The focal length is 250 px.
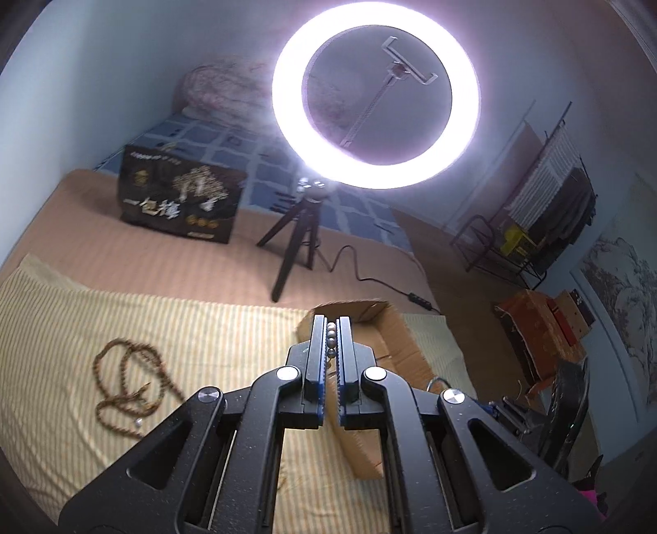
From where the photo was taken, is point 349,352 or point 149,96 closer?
point 349,352

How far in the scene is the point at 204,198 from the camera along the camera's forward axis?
38.4 centimetres

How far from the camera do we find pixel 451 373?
463 mm

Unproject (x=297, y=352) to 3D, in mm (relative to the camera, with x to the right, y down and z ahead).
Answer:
(-13, 37, 97)

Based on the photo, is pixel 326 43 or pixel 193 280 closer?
pixel 326 43

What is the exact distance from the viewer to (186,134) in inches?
29.10

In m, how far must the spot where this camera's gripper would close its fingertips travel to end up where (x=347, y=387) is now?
0.055

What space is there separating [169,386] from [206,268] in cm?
21.4

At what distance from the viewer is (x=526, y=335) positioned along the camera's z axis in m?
1.258

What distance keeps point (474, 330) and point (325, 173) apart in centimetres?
138.3

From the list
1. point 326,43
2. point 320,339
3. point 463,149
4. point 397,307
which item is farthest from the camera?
point 397,307

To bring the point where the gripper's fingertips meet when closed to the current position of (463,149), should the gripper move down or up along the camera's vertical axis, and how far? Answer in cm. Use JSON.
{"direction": "up", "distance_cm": 17.9}

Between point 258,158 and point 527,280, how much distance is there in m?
3.392

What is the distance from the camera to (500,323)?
1483 millimetres

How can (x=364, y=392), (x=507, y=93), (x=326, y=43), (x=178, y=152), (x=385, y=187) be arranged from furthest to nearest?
(x=507, y=93), (x=178, y=152), (x=385, y=187), (x=326, y=43), (x=364, y=392)

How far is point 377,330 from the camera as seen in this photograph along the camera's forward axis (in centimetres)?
45.6

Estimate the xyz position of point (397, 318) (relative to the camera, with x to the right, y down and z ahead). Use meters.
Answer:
(0.120, 0.103, 0.427)

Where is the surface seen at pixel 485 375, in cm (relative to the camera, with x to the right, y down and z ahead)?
(80.8, 59.8, 102.8)

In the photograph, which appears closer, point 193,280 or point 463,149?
point 463,149

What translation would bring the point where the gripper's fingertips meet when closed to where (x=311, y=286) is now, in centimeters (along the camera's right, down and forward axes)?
(-3.3, 1.6, 35.5)

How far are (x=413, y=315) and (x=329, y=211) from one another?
39.2 centimetres

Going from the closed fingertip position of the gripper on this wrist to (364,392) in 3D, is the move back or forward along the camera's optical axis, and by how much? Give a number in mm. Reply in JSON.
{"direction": "back", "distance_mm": 52}

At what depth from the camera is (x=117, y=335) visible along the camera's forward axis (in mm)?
236

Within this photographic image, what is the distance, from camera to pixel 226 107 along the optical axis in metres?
0.858

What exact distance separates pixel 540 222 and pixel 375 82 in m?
1.957

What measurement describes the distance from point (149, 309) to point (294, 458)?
279 millimetres

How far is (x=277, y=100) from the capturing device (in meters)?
0.268
